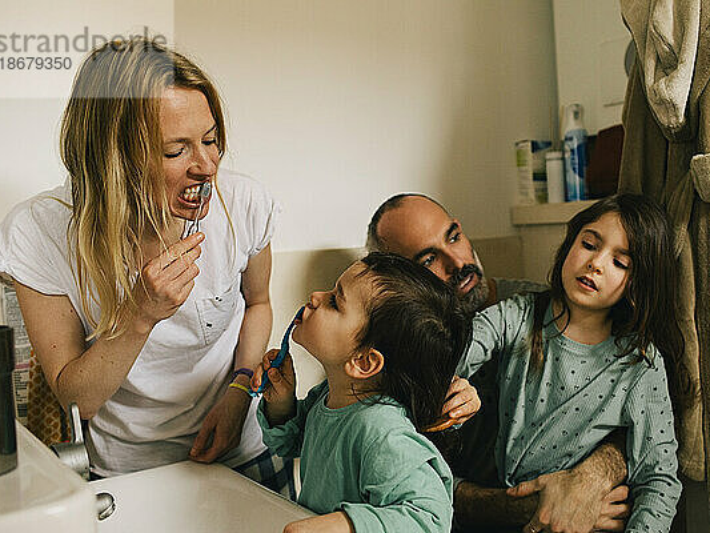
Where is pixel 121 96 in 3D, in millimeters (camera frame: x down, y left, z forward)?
(-195, 268, 853)

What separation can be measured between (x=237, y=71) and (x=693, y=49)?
65cm

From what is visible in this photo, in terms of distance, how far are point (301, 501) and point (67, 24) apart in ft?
2.01

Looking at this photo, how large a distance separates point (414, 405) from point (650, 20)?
0.69m

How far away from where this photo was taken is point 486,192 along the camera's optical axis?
1.37 metres

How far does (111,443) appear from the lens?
3.14 ft

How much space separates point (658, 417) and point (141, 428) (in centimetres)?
74

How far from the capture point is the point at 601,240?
1101 mm

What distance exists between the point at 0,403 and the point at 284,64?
30.2 inches

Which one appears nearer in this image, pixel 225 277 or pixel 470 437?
pixel 225 277

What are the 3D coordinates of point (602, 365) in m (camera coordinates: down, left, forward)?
(0.15, -0.38, 1.11)

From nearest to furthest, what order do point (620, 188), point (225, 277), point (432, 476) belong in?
point (432, 476) → point (225, 277) → point (620, 188)

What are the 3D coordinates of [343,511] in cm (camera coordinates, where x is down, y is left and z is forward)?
(24, 1, 72)

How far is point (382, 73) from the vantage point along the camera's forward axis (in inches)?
46.0

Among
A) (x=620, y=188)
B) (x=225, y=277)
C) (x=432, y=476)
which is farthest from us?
(x=620, y=188)

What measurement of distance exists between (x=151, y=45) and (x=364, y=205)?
17.6 inches

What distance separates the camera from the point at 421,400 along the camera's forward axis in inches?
34.6

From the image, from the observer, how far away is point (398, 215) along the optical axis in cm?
122

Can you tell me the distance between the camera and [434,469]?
2.69ft

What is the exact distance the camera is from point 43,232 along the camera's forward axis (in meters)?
0.85

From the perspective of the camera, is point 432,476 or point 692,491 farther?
point 692,491

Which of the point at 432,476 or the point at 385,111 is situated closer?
the point at 432,476

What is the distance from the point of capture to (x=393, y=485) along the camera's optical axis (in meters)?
0.76
